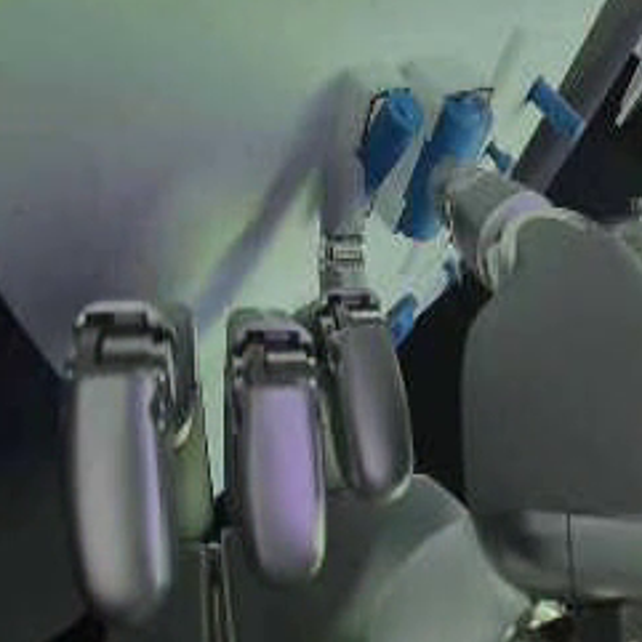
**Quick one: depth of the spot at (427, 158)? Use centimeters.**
13.7

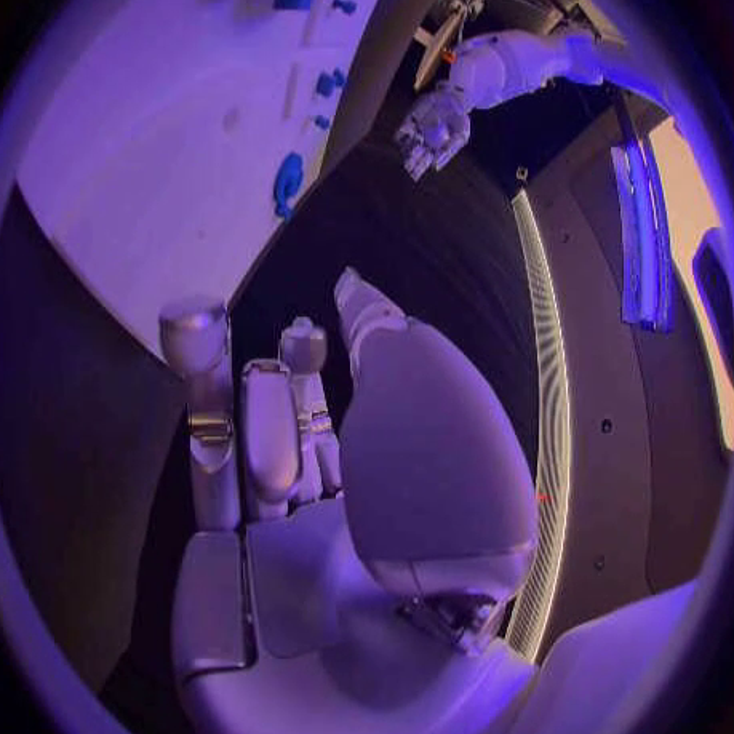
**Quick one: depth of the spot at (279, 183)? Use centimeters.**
23.2

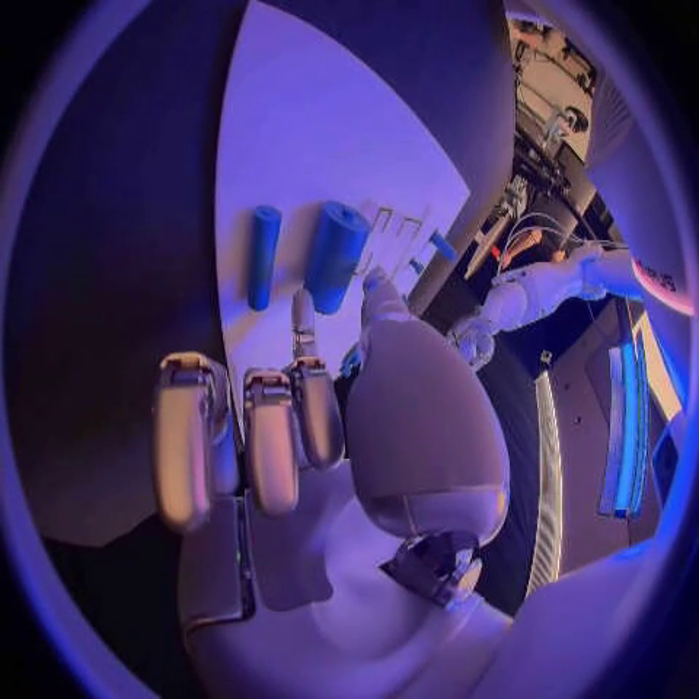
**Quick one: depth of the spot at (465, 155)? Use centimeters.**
18.1

